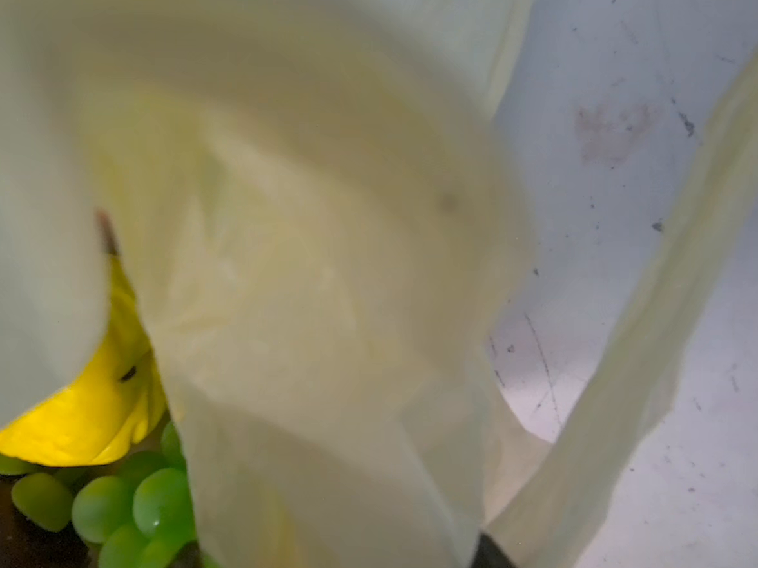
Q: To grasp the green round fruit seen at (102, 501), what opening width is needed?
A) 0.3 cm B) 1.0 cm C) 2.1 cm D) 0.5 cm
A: C)
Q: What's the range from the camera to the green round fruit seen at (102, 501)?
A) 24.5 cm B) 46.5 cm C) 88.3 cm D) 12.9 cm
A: D)
